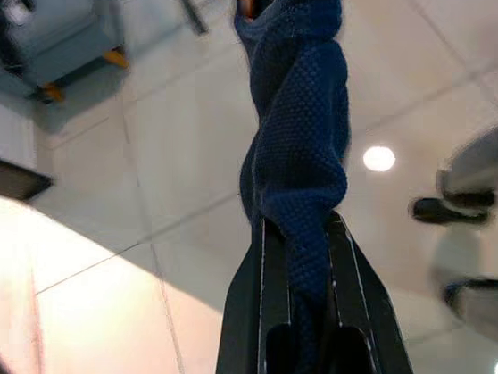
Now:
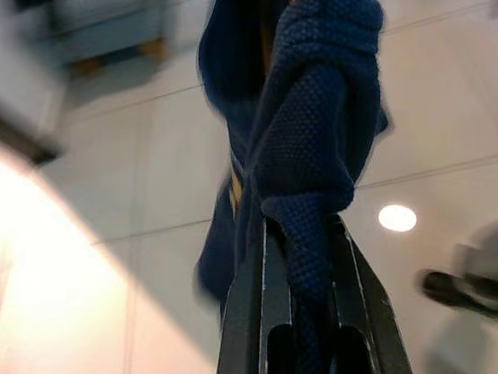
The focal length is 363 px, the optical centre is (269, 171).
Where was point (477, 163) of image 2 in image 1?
[436, 94]
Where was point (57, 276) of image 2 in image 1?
[87, 294]
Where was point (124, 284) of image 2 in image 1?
[151, 283]
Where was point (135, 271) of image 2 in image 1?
[158, 270]
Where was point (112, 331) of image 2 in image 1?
[154, 326]
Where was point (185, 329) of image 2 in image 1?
[218, 307]
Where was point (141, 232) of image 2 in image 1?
[152, 234]
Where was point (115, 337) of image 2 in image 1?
[158, 331]
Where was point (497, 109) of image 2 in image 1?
[443, 40]
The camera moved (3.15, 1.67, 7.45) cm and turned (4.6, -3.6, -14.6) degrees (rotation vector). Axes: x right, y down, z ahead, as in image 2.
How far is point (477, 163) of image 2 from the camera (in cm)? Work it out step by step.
Match in image 1: (436, 94)
Lens distortion: small
Without the rotation = (436, 94) rotated by (-4.6, 3.6, 14.6) degrees = (473, 170)
Shift in y = 170 − 163 = 7 px, too small to triangulate
Estimated depth ≈ 93.5 cm
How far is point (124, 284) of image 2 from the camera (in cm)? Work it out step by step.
Match in image 1: (151, 283)
Lens distortion: small
Without the rotation = (151, 283) rotated by (-4.6, 3.6, 14.6) degrees = (145, 282)
Shift in x = 145 − 124 = 21 px
Pixels from centre = 145 − 269 = -124 px
Depth = (focal length × move right − pixels from centre × move ahead) / shift = (363 × 3.15 − (-124) × 7.45) / 21 = (1143.45 − (-923.8)) / 21 = 2067.25 / 21 = 98.4 cm
